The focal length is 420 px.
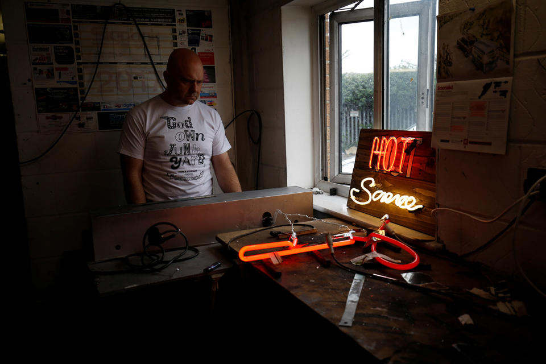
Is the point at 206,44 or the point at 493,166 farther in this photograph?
the point at 206,44

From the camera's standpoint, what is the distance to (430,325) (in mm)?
1140

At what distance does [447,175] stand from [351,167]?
3.94ft

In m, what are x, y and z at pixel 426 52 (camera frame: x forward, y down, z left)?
(2.05, -0.63, -0.74)

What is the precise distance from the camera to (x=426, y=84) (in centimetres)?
210

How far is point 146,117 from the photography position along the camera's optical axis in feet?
8.35

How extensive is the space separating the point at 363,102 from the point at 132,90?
1710mm

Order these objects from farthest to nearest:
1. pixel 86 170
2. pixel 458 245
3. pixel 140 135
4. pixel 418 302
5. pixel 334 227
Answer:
pixel 86 170, pixel 140 135, pixel 334 227, pixel 458 245, pixel 418 302

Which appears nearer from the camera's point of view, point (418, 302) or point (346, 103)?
point (418, 302)

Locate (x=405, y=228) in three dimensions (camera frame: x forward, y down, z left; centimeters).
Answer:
(197, 22, -61)

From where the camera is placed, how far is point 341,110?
2.86m

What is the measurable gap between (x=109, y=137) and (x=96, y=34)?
733 mm

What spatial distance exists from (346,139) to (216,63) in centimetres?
131

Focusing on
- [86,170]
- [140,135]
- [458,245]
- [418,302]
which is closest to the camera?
[418,302]

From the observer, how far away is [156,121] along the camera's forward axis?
2.56m

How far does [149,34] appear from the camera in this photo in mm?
3178

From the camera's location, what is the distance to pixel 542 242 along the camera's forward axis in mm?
1298

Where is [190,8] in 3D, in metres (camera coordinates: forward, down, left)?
(3.28, -1.34, 0.64)

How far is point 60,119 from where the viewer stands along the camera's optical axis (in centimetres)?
298

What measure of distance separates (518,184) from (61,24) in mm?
2943

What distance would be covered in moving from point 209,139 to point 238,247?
1.08 meters

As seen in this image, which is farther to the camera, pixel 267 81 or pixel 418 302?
pixel 267 81

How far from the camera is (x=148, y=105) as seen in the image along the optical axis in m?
2.59
